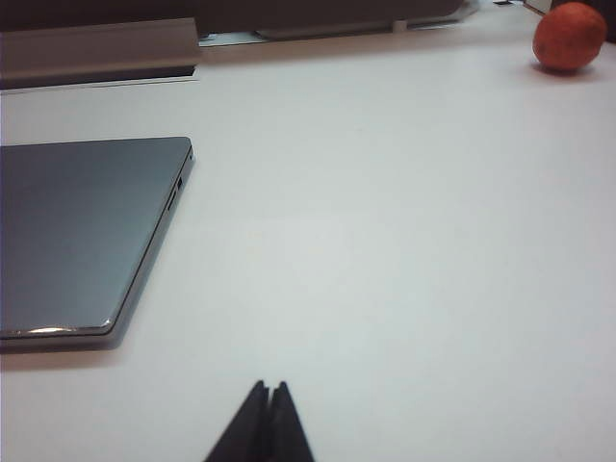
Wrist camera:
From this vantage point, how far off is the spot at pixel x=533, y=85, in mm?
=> 518mm
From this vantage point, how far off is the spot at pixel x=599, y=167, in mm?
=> 374mm
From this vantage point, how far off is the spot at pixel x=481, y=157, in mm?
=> 396mm
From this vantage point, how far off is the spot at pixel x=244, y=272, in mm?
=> 294mm
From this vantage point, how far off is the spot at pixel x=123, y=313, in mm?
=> 255mm
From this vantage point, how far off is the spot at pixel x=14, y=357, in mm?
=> 248mm
